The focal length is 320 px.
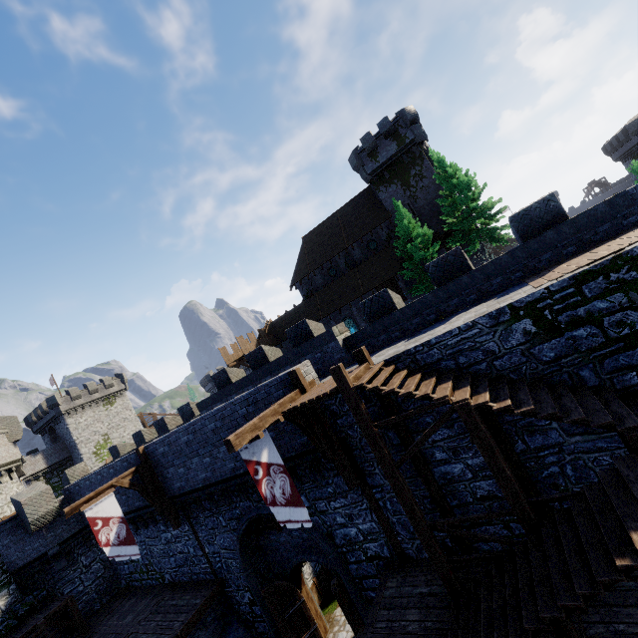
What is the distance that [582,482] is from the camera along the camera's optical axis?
7543 mm

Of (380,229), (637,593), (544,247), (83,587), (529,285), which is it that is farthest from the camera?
(380,229)

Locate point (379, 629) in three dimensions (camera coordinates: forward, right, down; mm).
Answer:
(8289, 1567, 8069)

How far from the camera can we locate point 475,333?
8039mm

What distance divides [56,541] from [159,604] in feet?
24.9

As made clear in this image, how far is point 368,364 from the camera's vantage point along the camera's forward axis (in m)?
9.24

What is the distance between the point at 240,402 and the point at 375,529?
6171 mm

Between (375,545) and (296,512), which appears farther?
(375,545)

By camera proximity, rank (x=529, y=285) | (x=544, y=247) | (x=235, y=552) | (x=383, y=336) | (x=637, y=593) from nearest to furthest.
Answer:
(x=637, y=593)
(x=529, y=285)
(x=544, y=247)
(x=383, y=336)
(x=235, y=552)

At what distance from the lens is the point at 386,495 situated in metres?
9.99

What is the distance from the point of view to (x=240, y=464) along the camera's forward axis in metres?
12.1

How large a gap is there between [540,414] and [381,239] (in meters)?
32.2

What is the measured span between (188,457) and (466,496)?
34.9ft

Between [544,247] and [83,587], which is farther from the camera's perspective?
[83,587]

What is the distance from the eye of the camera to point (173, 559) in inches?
637

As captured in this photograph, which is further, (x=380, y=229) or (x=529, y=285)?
(x=380, y=229)

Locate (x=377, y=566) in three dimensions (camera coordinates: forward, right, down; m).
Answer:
(10.65, 1.95, 8.27)

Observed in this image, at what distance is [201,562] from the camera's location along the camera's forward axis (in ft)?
49.6

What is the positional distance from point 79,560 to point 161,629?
9268mm

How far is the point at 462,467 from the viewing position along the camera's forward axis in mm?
8766

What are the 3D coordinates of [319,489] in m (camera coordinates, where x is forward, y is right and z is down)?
(11.20, 0.02, 6.00)

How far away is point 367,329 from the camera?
1305 centimetres

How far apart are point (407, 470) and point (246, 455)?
4.87 metres
